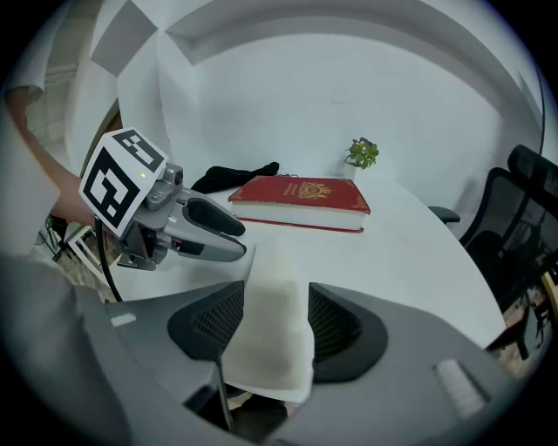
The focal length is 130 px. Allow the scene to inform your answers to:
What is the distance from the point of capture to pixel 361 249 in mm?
190

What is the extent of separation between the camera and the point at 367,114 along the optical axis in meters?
0.330

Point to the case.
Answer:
[275, 297]

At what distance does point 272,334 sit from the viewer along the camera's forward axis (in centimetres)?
10.6

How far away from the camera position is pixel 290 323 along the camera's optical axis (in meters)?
0.113

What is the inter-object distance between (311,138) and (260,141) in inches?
7.82

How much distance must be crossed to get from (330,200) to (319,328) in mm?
201

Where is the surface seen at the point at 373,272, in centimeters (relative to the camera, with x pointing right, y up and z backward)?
(13.4, -7.2, -15.4)

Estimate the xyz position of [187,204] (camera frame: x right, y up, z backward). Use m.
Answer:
(-0.115, 0.021, -0.146)

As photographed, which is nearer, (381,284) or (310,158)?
(381,284)

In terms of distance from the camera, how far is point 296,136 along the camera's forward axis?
0.437 meters

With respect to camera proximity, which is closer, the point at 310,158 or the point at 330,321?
the point at 330,321

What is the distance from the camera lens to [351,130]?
0.379 meters

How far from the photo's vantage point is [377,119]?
32.9 centimetres

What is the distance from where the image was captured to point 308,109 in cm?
37.1

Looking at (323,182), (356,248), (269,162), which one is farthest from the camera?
(269,162)

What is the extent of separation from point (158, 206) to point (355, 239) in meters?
0.277

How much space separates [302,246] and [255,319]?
12.4cm
